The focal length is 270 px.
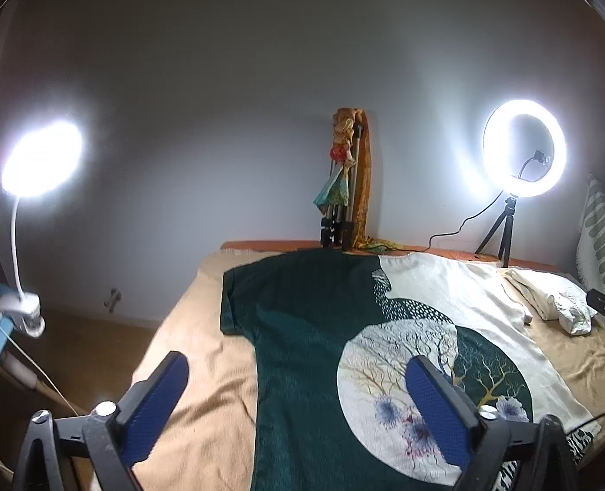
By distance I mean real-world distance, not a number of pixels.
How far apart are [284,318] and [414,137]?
1.654 feet

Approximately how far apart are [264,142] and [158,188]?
0.308 m

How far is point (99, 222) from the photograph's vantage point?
0.659 meters

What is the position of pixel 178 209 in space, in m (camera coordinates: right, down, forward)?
(-0.328, -0.102, 0.653)

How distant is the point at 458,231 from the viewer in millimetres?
648

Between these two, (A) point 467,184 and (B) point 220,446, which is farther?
(A) point 467,184

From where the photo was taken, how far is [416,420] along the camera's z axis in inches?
8.93

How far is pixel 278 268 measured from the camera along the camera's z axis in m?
0.517

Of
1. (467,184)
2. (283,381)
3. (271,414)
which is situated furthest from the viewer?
(467,184)

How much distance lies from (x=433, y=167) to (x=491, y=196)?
7.81 inches

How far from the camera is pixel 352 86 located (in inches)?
20.44

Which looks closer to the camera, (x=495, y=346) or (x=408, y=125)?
(x=495, y=346)

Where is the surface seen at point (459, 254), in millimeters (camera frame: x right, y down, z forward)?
(438, 16, 654)

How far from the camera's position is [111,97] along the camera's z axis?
0.519 metres

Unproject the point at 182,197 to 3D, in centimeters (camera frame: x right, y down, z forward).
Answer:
(-31.1, -13.1, 64.0)

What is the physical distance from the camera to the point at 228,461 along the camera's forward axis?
7.24 inches

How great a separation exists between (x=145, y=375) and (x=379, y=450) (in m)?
0.289

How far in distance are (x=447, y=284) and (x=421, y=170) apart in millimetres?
284

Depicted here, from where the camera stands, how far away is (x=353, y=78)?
20.09 inches

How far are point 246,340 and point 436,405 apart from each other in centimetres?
30.6

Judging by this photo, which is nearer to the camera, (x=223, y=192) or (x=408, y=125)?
(x=408, y=125)

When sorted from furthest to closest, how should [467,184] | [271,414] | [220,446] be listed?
[467,184] > [271,414] > [220,446]

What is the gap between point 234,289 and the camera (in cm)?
45.0
